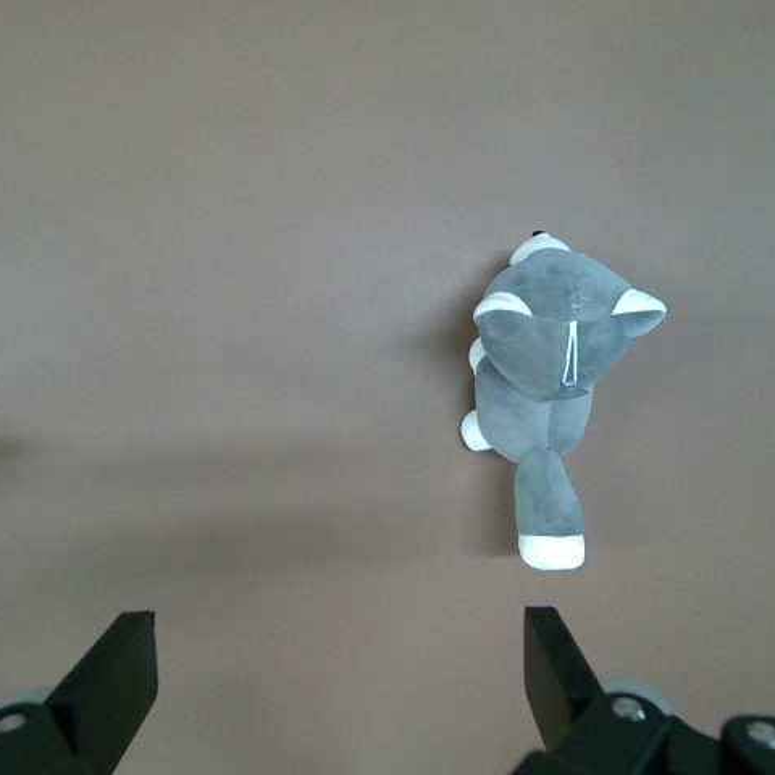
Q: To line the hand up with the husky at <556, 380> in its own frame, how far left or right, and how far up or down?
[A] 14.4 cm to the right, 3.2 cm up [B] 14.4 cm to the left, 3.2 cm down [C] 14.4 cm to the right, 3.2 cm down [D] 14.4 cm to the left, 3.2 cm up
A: A
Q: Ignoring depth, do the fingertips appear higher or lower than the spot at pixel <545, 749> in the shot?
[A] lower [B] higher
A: B
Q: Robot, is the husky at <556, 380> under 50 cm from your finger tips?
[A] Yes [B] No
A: A
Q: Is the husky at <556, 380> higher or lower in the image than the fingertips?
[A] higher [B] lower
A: A
